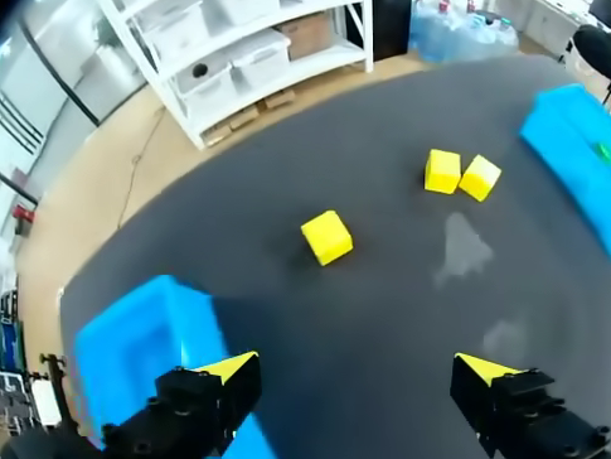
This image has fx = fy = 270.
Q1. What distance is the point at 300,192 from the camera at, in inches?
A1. 10.8 in

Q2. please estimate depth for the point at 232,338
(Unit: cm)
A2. 22.4 cm

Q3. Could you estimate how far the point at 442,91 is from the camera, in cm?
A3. 30.6 cm

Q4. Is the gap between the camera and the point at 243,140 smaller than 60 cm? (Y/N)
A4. Y

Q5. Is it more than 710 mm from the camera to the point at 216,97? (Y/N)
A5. Y

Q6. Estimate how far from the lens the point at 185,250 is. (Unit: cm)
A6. 27.6 cm

